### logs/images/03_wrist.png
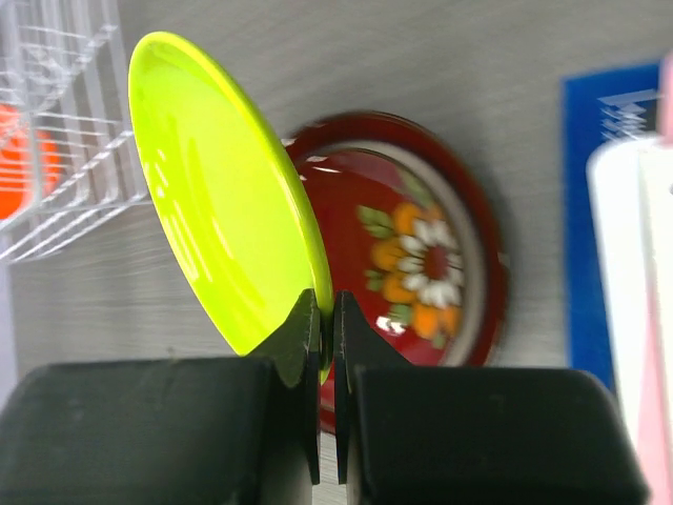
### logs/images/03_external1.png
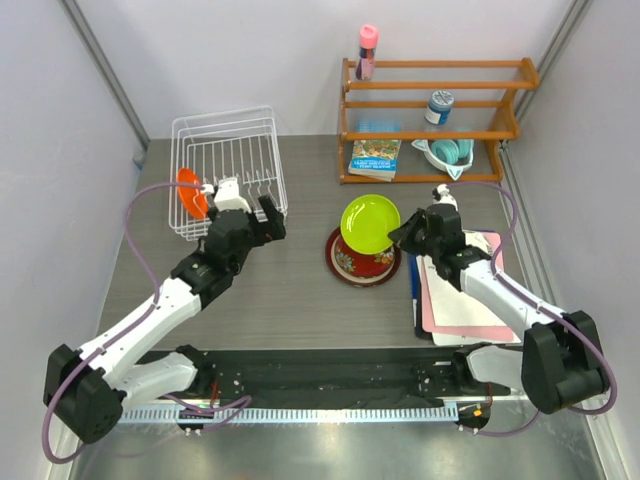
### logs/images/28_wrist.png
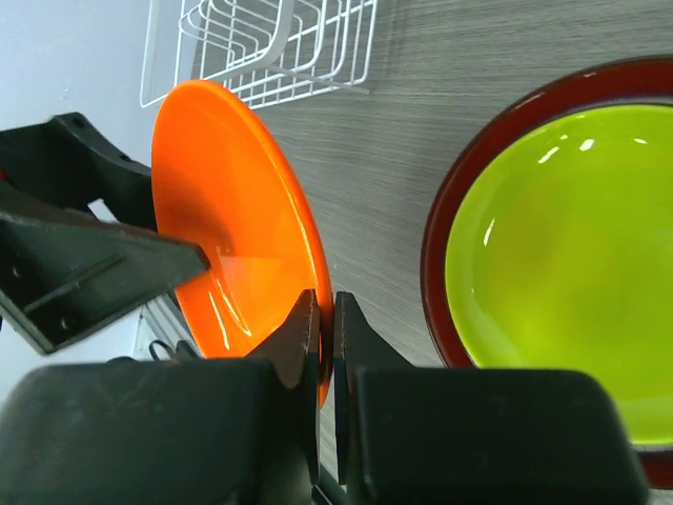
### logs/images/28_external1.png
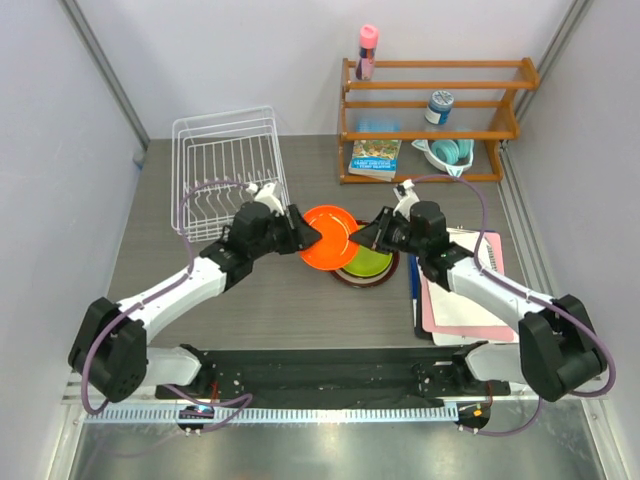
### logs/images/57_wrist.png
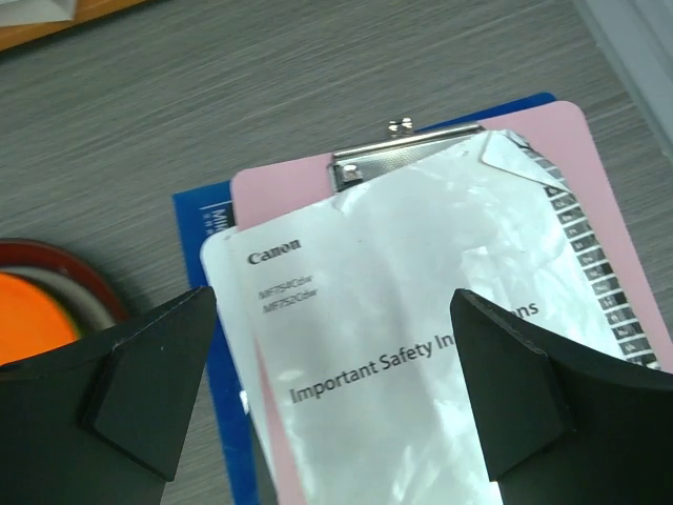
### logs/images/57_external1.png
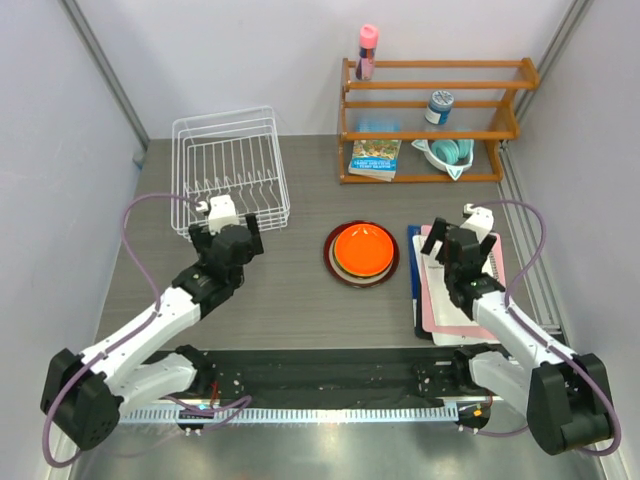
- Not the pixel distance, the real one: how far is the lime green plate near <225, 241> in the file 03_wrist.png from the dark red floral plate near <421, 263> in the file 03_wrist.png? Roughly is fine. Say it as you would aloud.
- Four inches
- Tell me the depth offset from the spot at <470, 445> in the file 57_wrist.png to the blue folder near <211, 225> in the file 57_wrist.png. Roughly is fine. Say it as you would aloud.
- Two inches
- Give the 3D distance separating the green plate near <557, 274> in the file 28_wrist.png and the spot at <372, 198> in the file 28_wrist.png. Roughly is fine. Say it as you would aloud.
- Six inches
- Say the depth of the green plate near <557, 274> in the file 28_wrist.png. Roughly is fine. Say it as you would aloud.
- Nine inches
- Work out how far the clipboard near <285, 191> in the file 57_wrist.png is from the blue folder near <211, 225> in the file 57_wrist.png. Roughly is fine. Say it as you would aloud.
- Two inches
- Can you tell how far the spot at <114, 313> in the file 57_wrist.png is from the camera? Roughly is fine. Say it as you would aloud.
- Nine inches
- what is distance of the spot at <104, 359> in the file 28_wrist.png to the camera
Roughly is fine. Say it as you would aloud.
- Thirty inches
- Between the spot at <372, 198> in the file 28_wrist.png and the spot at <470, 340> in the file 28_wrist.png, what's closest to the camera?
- The spot at <470, 340> in the file 28_wrist.png
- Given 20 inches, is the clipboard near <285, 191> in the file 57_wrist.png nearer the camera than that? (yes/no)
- Yes
